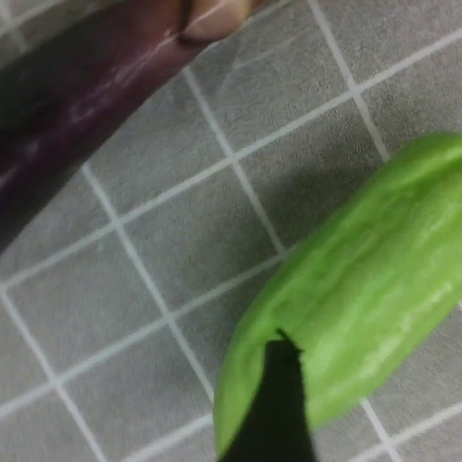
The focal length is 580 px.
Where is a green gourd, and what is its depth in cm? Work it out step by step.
Position in the image: (385, 275)
Edges: (300, 245), (411, 352)
Apparent span = sqrt((411 - 300)^2 + (352 - 245)^2) = 154 px
Real span: about 4.4 cm
Distance from the camera = focal length * real span / apparent span = 580 * 4.4 / 154 = 16.6 cm
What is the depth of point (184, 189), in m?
0.207
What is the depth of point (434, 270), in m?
0.159
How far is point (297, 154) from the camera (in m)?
0.203
